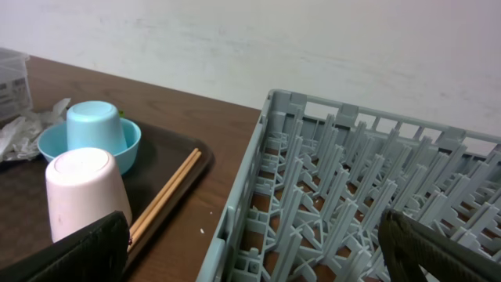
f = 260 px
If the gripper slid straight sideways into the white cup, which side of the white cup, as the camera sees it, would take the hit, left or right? right
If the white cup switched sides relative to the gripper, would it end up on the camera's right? yes
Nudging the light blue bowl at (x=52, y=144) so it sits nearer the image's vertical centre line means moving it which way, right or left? right
